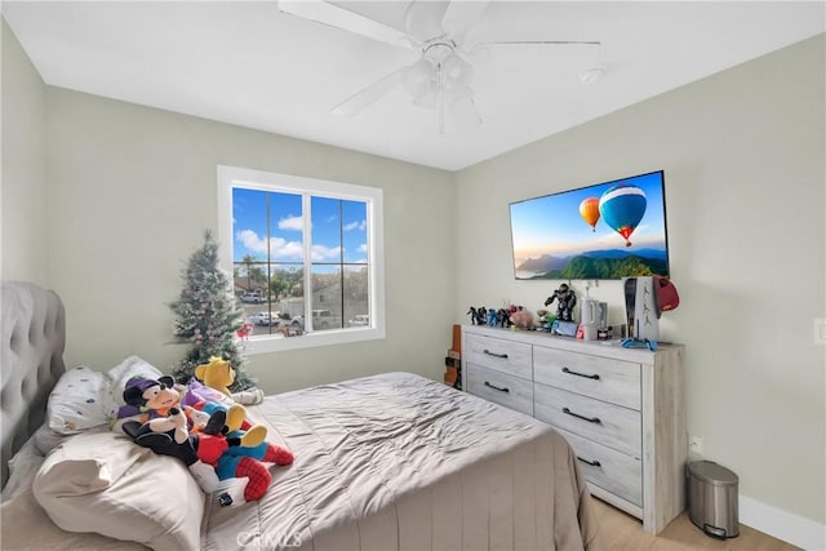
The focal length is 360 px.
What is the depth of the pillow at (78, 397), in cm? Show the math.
Edge pixels: (77, 366), (77, 433)
Actual span: about 24.7 cm
Span in the image = 433 - 366 = 67 px
Distance = focal length * actual span / span in the image = 360 * 24.7 / 67 = 132.7 cm
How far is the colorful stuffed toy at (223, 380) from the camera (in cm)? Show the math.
Edge pixels: (197, 365), (262, 400)
Actual span: about 39.9 cm
Span in the image = sqrt((262 - 197)^2 + (400 - 365)^2) = 74 px
Distance = focal length * actual span / span in the image = 360 * 39.9 / 74 = 194.1 cm
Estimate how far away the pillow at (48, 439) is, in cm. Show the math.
Edge pixels: (61, 433), (39, 455)
Actual span: about 10.0 cm
Span in the image = sqrt((61 - 39)^2 + (455 - 433)^2) = 31 px
Distance = focal length * actual span / span in the image = 360 * 10.0 / 31 = 116.1 cm
